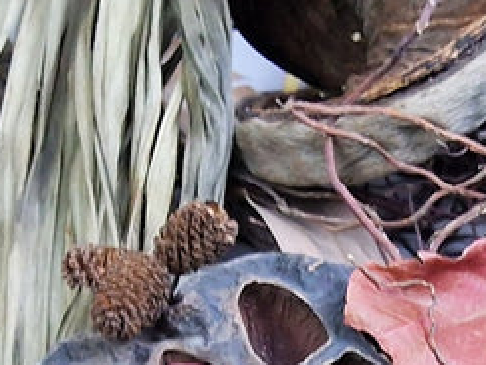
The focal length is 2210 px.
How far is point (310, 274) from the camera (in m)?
0.302
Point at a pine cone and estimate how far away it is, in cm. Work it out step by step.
Pixel: (120, 288)
Opposite edges: (70, 248), (159, 318)
Size in the image = √((159 - 70)² + (318 - 248)²) = 113 px
Actual size ≈ 1.5 cm
Depth = focal length · actual size / size in the image = 2210 · 1.5 / 113 = 29.3 cm
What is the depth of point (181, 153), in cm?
34.1
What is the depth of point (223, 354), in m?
0.297
